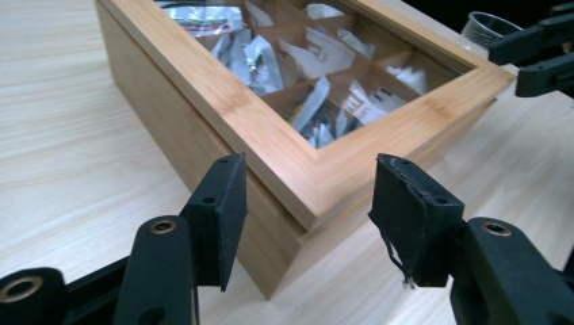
Question: Check: the box at (x=203, y=87) nearer than 3.6 inches to camera?
Answer: no

Question: Check: pixel (x=149, y=211) nearer than 3 inches to camera?
Answer: no

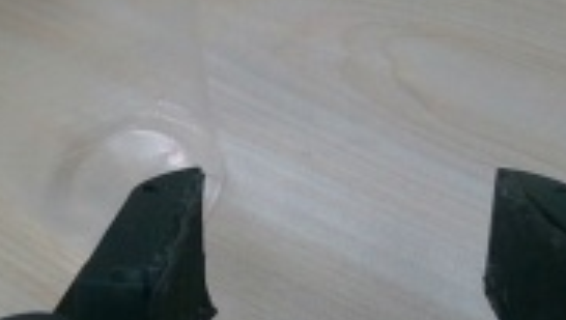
Question: Check: pixel (x=552, y=147) nearer than 3.7 inches to camera?
Answer: no

Question: Check: pixel (x=209, y=222) nearer than 3 inches to camera?
Answer: no

